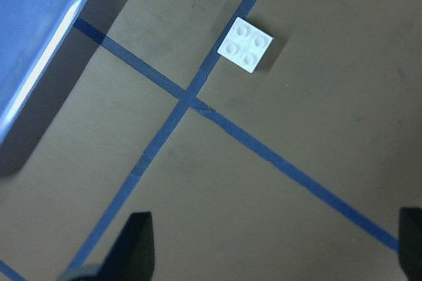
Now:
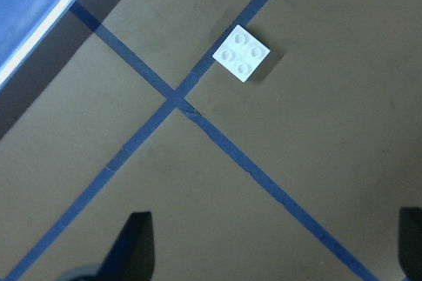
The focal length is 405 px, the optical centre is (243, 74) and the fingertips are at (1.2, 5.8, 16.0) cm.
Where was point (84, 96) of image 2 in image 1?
[100, 108]
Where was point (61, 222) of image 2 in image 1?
[95, 233]
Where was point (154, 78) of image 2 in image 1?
[164, 81]
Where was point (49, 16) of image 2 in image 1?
[55, 35]
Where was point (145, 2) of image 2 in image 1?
[145, 8]
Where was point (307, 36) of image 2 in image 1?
[308, 19]
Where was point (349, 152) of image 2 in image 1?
[365, 128]
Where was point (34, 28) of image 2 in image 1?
[43, 48]
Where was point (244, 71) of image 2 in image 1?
[250, 62]
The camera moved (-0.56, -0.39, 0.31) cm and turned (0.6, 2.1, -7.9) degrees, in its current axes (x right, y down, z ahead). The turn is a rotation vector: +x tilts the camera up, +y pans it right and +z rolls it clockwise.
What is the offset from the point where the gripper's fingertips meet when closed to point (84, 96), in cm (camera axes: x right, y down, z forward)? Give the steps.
Match in image 1: (100, 108)
Lens distortion: small
With the camera's turn undone = (100, 108) rotated by (-0.6, -2.1, 7.9) degrees = (79, 91)
Shift in x = 79 - 84 = -5 px, too small to triangulate
Depth by eye ≈ 34.2 cm
Right of the camera = (x - centre x) * depth / focal length = (84 - 243) * 34.2 / 405 = -13.4 cm
Down from the camera = (y - centre y) * depth / focal length = (96 - 74) * 34.2 / 405 = 1.9 cm
Offset = (right, down, depth) - fingertips = (-13.4, 1.9, 34.2) - (1.2, 5.8, 16.0) = (-14.6, -3.9, 18.2) cm
Between the fingers? no
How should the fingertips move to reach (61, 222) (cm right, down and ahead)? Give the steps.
Match in image 1: (95, 233)
Lens distortion: small
With the camera's turn undone = (95, 233) rotated by (-0.6, -2.1, 7.9) degrees = (56, 217)
Shift in x = 56 - 61 = -5 px, too small to triangulate
Depth by eye ≈ 35.2 cm
Right of the camera = (x - centre x) * depth / focal length = (61 - 243) * 35.2 / 405 = -15.8 cm
Down from the camera = (y - centre y) * depth / focal length = (222 - 74) * 35.2 / 405 = 12.9 cm
Offset = (right, down, depth) - fingertips = (-15.8, 12.9, 35.2) - (1.2, 5.8, 16.0) = (-17.0, 7.1, 19.2) cm
Between the fingers? no
